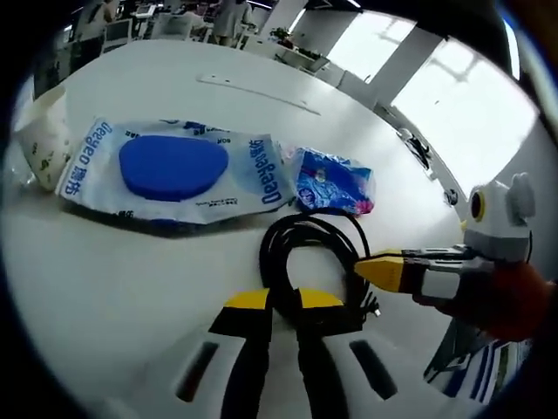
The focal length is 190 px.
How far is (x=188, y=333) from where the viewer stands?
0.084m

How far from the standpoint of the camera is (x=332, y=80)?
2812 millimetres

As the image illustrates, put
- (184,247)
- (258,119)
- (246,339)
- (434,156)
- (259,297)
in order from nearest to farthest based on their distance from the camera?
(246,339), (259,297), (184,247), (258,119), (434,156)

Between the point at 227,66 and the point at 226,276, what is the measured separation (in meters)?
0.509

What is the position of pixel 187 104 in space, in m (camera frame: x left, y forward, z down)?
(0.139, 0.205, -0.148)

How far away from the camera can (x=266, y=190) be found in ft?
0.511

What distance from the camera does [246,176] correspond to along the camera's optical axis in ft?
0.537

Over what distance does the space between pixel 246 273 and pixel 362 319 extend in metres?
0.121

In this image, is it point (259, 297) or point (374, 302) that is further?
point (374, 302)

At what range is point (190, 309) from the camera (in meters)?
0.094

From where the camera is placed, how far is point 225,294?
0.111 metres

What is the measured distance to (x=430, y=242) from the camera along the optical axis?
32.8cm

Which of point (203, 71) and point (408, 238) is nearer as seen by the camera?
point (408, 238)

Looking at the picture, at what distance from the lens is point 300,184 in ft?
0.651

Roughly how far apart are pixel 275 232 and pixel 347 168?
0.492 feet

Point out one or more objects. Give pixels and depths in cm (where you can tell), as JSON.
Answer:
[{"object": "white table", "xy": [105, 289]}, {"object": "blue tissue packet", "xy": [331, 181], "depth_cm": 23.2}, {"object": "wipes pack", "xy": [175, 170], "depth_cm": 13.1}, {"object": "coiled black cable", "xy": [302, 248]}, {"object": "crumpled pale bag", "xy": [44, 143]}]

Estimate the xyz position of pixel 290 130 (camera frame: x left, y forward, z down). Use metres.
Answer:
(-0.010, 0.279, -0.125)

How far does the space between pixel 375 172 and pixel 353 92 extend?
1.445 m
